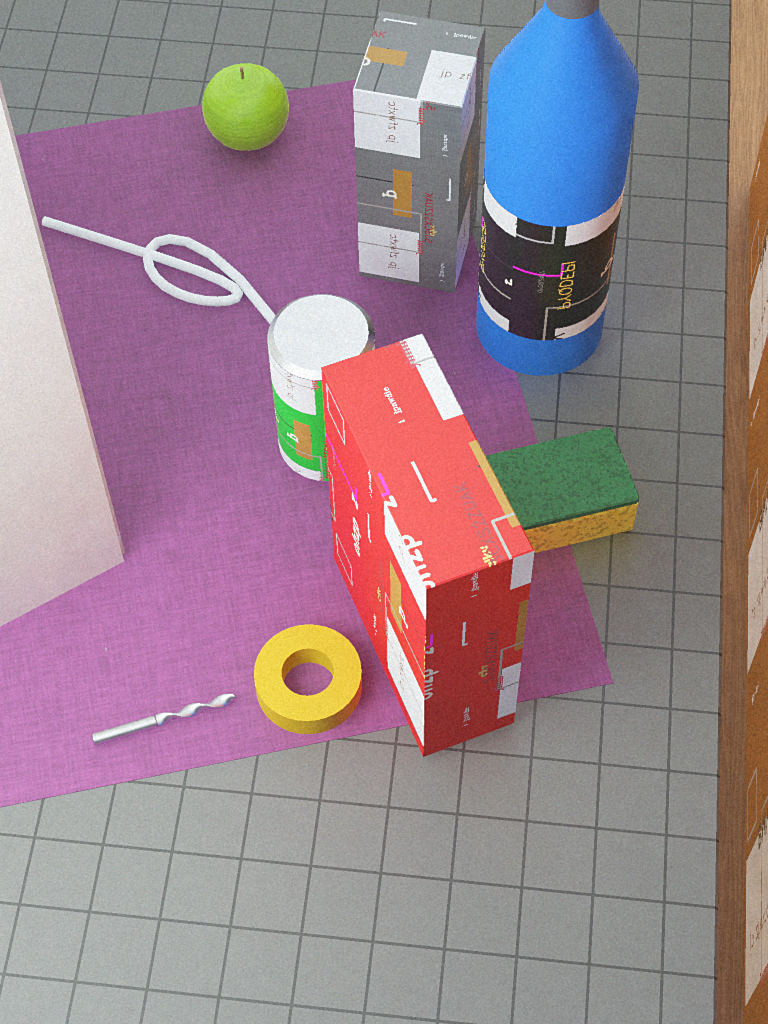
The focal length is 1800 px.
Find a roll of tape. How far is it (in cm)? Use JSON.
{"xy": [318, 705], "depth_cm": 108.4}
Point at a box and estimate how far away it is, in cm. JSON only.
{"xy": [426, 543], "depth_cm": 92.2}
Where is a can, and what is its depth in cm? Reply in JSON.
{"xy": [298, 375], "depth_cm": 109.0}
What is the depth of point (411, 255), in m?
1.247
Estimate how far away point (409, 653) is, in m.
1.014
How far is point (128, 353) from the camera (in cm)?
124.7
